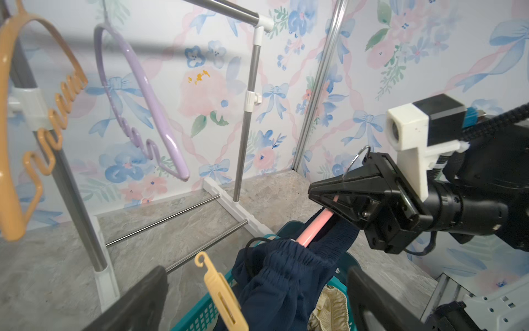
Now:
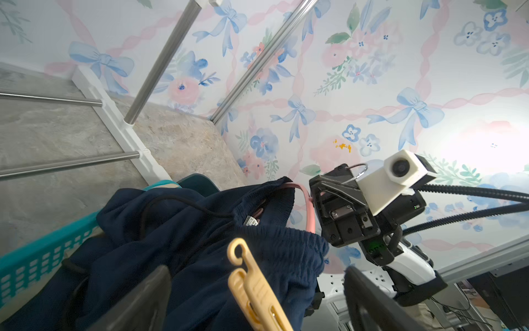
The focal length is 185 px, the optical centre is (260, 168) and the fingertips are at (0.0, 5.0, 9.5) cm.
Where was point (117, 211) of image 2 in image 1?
[240, 266]
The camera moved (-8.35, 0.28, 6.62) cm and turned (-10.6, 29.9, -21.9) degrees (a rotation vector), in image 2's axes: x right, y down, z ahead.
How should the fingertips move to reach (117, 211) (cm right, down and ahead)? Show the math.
Same point in image 1: (240, 266)
Lens distortion: small, but non-square pixels can throw off triangulation
Depth by eye ≈ 26.2 cm
Right of the camera ≈ -20.3 cm
Down from the camera ≈ 5.6 cm
From the fingertips = (right, down, depth) - fingertips = (-20.3, 5.6, 26.2) - (0.0, 5.0, 9.5) = (-20.3, 0.6, 16.7) cm
Between the fingers? no
